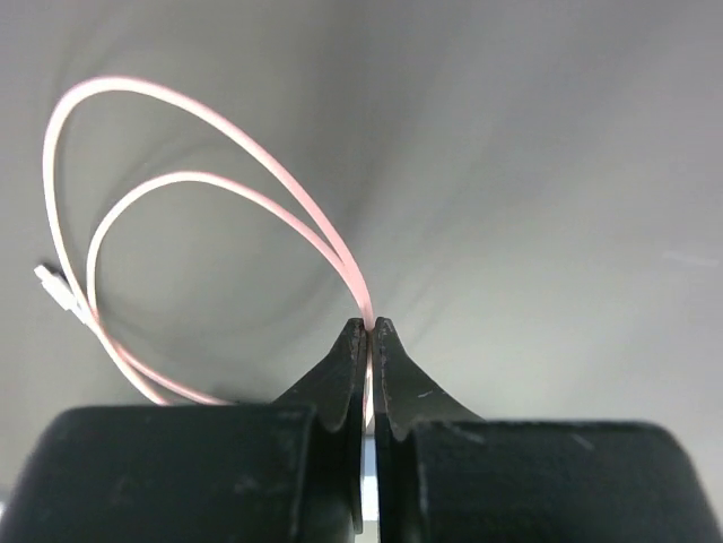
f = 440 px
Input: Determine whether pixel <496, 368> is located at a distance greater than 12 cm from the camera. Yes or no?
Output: yes
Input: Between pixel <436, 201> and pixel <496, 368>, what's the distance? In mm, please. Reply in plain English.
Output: Pixel <436, 201> and pixel <496, 368> are 95 mm apart.
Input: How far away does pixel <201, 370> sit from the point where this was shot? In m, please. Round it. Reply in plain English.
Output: The distance between the lens and pixel <201, 370> is 0.23 m.
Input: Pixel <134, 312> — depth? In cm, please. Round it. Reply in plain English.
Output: The distance between the lens and pixel <134, 312> is 21 cm.
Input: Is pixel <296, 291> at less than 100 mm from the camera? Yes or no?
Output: no
